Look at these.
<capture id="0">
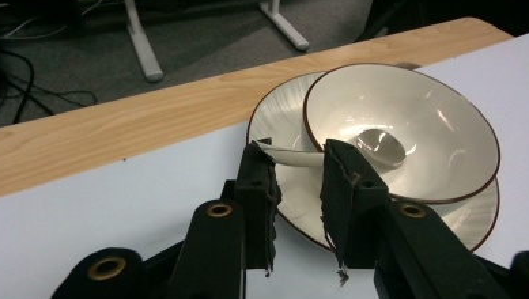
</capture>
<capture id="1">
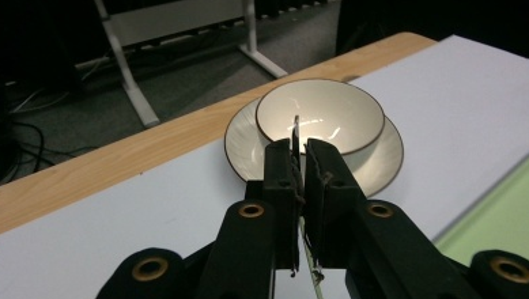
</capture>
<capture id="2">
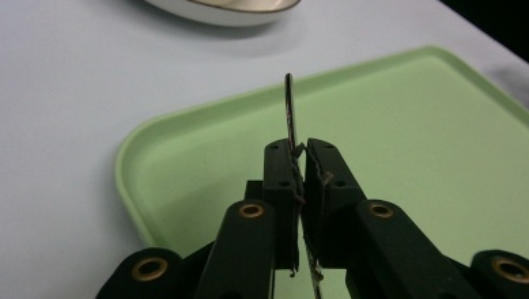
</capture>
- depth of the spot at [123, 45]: 20 cm.
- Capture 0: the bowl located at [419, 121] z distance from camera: 21 cm.
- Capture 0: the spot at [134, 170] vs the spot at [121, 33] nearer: The spot at [134, 170].
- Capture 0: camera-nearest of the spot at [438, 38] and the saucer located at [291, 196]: The saucer located at [291, 196].
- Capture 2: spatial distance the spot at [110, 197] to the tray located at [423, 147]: 22 cm.
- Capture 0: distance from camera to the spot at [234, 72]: 34 cm.
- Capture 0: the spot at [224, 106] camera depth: 31 cm.
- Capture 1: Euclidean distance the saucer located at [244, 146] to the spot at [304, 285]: 15 cm.
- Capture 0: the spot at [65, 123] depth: 27 cm.
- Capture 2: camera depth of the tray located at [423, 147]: 23 cm.
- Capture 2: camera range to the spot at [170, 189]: 14 cm.
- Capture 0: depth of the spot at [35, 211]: 20 cm.
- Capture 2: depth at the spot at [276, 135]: 19 cm.
